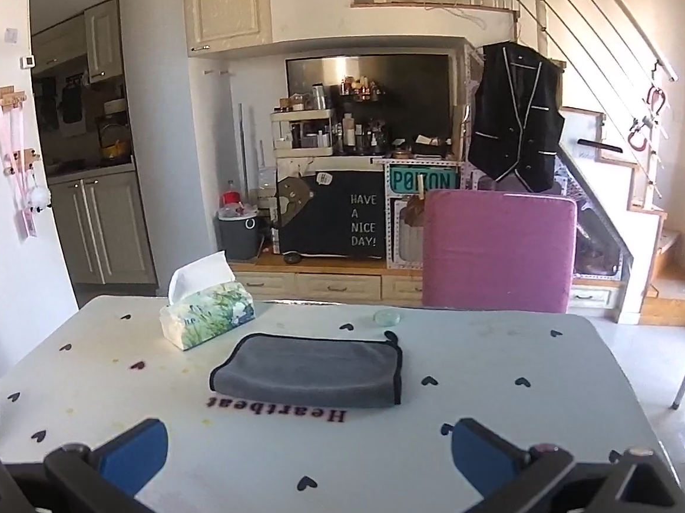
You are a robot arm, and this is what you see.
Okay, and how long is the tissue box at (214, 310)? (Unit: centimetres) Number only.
18.5
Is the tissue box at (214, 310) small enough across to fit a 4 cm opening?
No.
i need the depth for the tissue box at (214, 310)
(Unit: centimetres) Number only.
81.7
